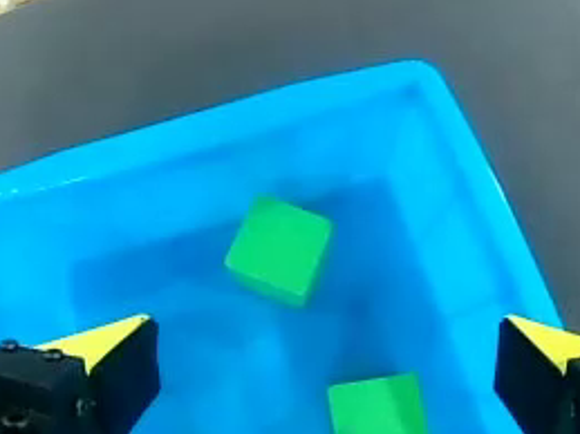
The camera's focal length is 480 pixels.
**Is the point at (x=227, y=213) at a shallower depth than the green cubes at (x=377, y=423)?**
no

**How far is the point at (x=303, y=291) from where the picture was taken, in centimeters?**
approximately 16 cm

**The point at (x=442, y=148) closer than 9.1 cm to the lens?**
no

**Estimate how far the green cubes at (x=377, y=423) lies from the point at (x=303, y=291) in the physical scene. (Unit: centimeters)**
approximately 5 cm

